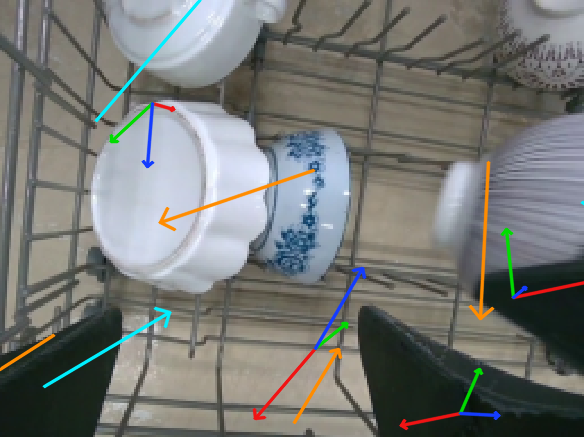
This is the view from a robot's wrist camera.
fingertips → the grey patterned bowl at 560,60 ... 12.2 in
